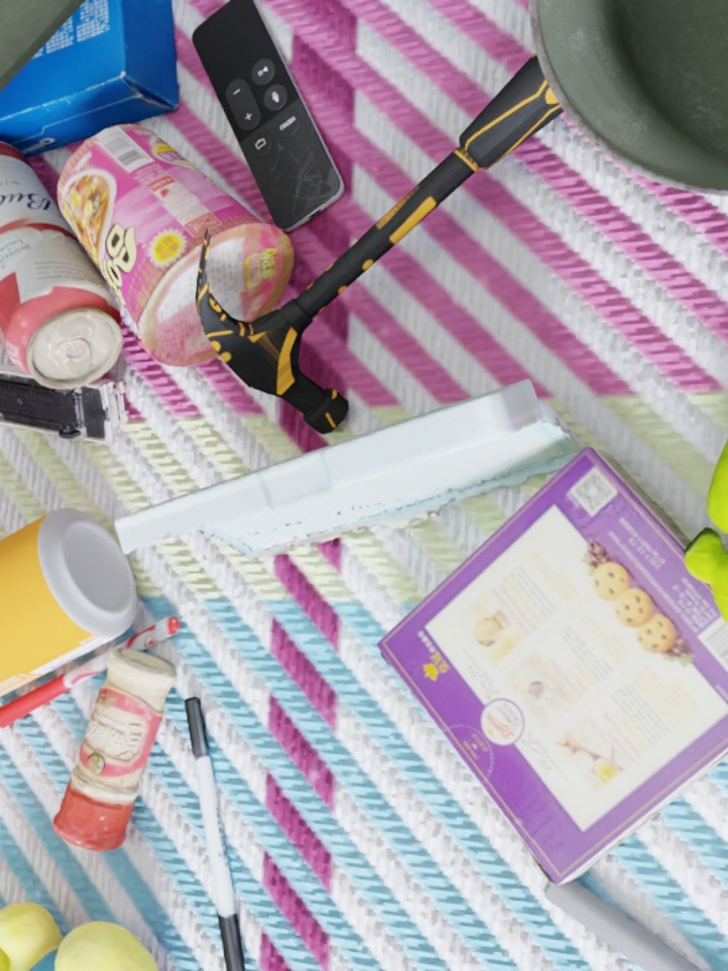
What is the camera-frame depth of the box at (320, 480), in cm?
58.6
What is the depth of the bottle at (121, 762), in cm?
69.0
